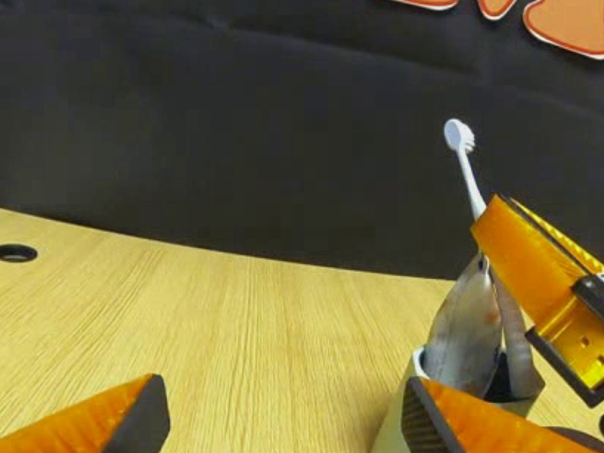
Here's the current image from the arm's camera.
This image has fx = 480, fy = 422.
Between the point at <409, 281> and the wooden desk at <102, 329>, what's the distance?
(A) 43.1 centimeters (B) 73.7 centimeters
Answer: (A) 43.1 centimeters
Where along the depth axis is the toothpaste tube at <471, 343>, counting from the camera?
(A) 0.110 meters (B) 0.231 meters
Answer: (B) 0.231 meters
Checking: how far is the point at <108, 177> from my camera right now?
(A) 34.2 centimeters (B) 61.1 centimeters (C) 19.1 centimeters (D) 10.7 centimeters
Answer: (B) 61.1 centimeters
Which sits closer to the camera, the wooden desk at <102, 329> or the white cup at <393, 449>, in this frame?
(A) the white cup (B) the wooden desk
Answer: (A) the white cup
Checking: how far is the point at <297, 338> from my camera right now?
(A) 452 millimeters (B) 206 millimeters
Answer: (A) 452 millimeters
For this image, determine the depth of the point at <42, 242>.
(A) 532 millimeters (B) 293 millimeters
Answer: (A) 532 millimeters
